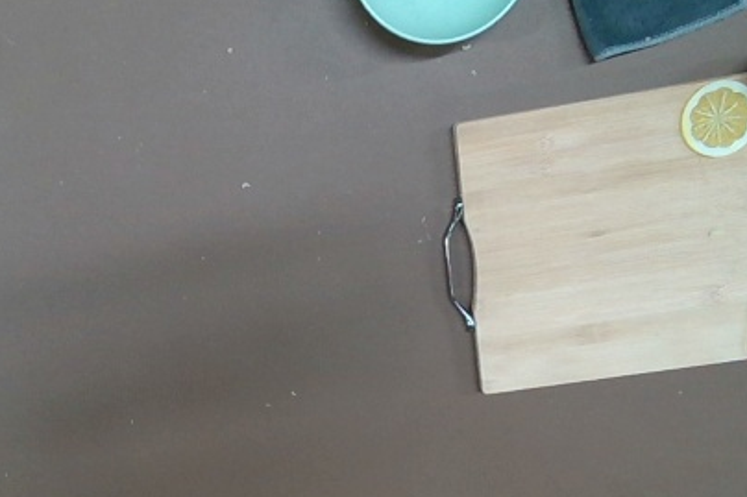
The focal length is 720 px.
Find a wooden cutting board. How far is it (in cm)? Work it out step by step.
Pixel: (618, 241)
Edge pixels: (658, 89), (694, 364)
Apparent size = √((694 - 658)² + (364 - 89)²) = 277 px
Physical size ≈ 23.5 cm
Distance from the camera = focal length · physical size / apparent size = 720 · 23.5 / 277 = 61.1 cm
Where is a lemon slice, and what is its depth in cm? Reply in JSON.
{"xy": [722, 115], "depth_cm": 55.6}
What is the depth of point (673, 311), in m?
0.607
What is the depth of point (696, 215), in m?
0.583
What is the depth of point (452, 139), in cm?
58.7
